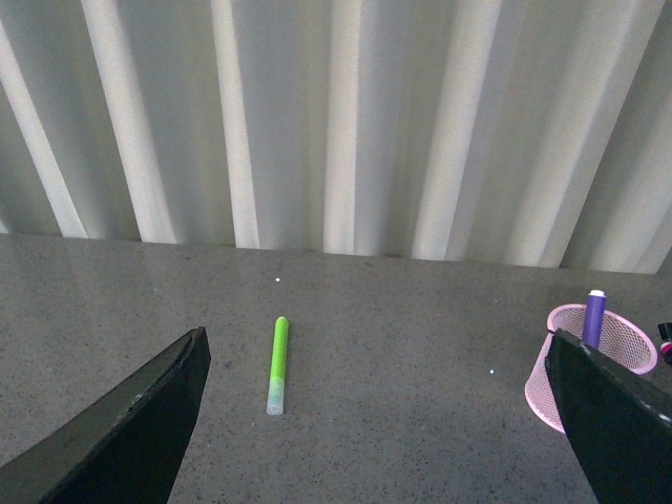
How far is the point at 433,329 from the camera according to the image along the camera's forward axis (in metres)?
0.54

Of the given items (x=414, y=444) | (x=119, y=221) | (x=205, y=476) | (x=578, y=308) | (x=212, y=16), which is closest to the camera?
(x=205, y=476)

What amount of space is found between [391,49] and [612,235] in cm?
45.8

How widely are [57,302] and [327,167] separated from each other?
16.16 inches

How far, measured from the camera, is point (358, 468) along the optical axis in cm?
36.8

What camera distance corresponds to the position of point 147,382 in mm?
77

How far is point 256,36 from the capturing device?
513 mm

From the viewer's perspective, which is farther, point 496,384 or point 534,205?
point 534,205

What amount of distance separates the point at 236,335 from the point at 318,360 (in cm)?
10.8

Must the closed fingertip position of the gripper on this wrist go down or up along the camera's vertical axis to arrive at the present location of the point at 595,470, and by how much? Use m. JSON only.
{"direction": "down", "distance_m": 0.021}

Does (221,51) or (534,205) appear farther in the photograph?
(534,205)

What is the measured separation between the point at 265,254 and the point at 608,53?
53.6 cm

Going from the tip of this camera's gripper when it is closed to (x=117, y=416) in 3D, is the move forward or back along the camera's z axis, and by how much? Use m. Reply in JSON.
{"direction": "back", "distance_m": 0.033}

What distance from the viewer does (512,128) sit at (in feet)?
1.95

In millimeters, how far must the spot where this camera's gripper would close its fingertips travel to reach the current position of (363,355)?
398

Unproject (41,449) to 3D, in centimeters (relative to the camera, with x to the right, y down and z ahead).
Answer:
(-4.4, 2.9, 6.2)

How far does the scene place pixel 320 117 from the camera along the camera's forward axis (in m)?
0.59

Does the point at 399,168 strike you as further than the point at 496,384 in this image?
Yes

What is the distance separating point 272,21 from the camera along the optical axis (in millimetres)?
515

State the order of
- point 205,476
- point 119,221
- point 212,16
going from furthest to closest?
point 119,221 > point 212,16 > point 205,476

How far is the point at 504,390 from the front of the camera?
453 millimetres

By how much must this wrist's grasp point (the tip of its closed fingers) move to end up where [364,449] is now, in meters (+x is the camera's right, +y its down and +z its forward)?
(0.018, 0.155, 0.283)

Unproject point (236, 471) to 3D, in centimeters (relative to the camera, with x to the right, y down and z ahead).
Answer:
(-8.6, 18.5, 36.0)

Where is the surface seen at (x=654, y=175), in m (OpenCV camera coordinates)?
(0.457, -0.118, 0.595)

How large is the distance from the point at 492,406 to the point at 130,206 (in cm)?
61.3

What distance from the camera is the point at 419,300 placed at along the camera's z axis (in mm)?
587

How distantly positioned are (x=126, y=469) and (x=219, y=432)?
35.7 cm
